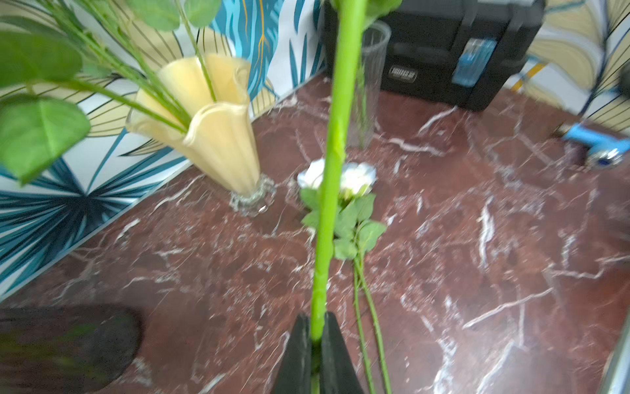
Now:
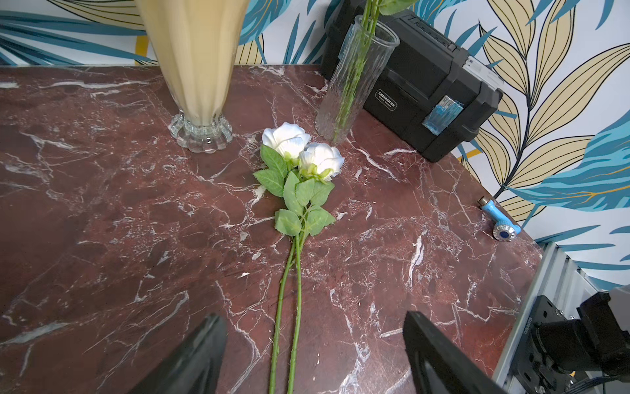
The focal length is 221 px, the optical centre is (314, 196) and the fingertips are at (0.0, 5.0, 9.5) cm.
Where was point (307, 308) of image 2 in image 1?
[384, 319]
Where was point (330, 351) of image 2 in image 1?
[416, 353]
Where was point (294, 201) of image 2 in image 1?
[343, 228]
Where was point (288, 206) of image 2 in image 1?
[339, 235]
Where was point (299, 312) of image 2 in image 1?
[377, 325]
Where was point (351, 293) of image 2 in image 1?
[422, 293]
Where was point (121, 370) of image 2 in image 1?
out of view
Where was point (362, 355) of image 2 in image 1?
[448, 349]
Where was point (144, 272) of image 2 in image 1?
[254, 326]
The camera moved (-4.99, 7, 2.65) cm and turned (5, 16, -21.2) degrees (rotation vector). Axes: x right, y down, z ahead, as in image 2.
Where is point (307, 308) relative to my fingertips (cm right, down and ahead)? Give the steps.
Match in image 1: (384, 319)
Lens distortion: small
Without the rotation = (384, 319) rotated by (-5, -16, 21.2) degrees = (270, 349)
Disparity in y = 349 - 308 = 41 px
Pixels from centre = 349 - 196 = 153 px
Depth = (focal length · move down - pixels from centre · move ahead) / disparity = (221 · 7 - 153 · 2.65) / 41 = (1547 - 405.45) / 41 = 1141.55 / 41 = 27.8 cm
Right of the camera ≈ -0.9 cm
Down from the camera ≈ 13.3 cm
Offset = (right, down, depth) - fingertips = (-0.9, 13.3, 27.8) - (0.0, 5.0, 9.5) = (-0.9, 8.3, 18.3) cm
Is that point where the fingertips would close? no
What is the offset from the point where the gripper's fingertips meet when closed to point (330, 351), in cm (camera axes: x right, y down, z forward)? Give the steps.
Match in image 1: (416, 353)
Lens distortion: small, but non-square pixels can throw off triangulation
Estimated depth ≈ 27.1 cm
Right of the camera ≈ 1.9 cm
Down from the camera ≈ 17.9 cm
Offset = (right, down, depth) - fingertips = (1.9, 17.9, 27.1) - (0.0, 5.0, 9.5) = (1.9, 12.9, 17.6) cm
Is that point where the fingertips would close? no
